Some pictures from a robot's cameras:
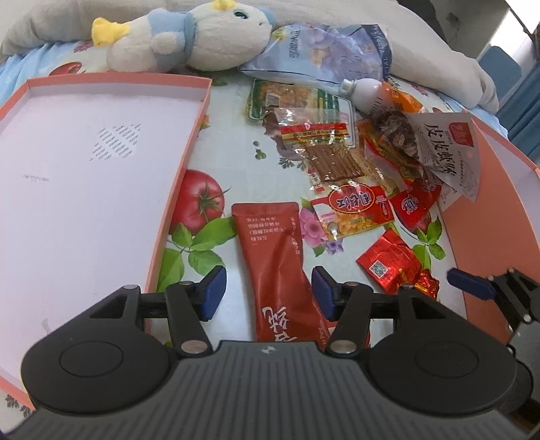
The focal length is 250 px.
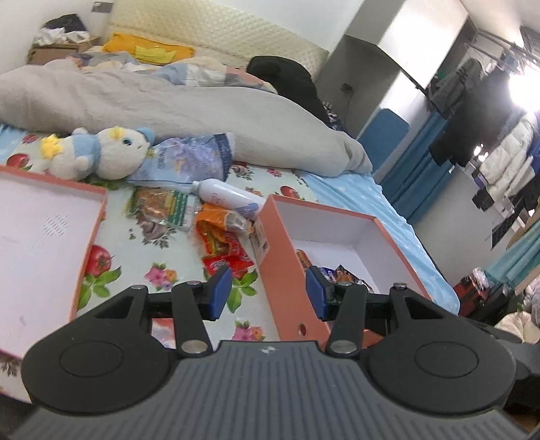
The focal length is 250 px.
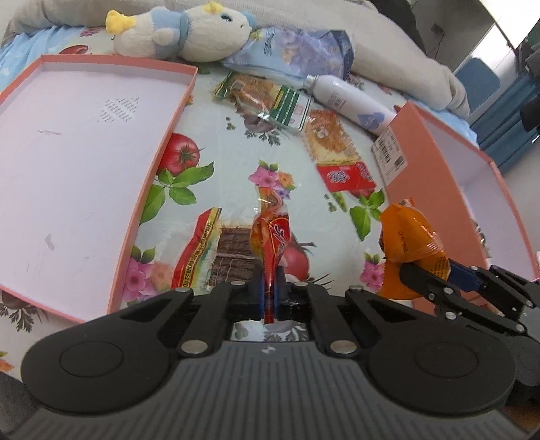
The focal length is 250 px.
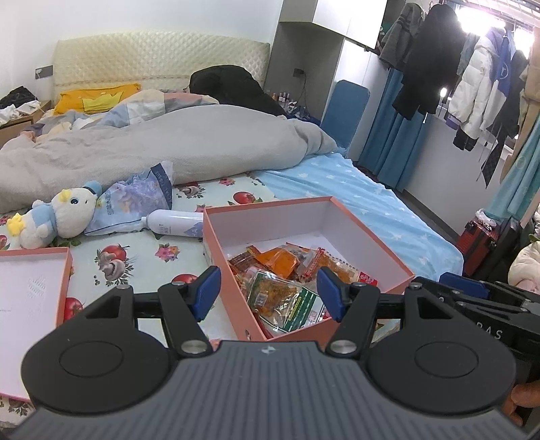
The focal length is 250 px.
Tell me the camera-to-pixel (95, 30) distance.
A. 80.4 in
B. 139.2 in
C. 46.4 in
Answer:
C
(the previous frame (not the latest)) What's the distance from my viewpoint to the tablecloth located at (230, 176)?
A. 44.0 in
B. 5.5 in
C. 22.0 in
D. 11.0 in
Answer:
D
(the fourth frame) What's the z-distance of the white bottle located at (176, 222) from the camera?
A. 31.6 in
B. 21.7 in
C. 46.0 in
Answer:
B
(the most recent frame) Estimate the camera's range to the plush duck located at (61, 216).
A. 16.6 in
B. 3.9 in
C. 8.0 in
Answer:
A
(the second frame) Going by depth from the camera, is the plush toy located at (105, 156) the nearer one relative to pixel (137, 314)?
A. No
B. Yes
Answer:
A
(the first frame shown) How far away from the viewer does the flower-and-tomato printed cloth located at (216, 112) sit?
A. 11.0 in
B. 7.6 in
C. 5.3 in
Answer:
A
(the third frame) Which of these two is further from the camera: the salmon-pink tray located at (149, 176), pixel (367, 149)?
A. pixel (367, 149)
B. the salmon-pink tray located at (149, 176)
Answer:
A
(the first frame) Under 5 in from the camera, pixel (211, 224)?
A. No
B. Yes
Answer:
A
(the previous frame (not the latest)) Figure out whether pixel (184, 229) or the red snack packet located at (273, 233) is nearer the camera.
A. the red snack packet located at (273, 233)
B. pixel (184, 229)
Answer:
A
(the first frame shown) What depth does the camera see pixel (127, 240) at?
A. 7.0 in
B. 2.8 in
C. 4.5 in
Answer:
A
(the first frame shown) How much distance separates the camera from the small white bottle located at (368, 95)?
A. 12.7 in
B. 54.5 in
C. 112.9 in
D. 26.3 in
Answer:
A
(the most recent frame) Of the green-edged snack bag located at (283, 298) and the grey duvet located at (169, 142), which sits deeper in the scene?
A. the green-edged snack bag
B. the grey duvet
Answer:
B
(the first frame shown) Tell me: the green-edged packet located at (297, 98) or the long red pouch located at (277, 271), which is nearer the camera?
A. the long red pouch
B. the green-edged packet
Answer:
A
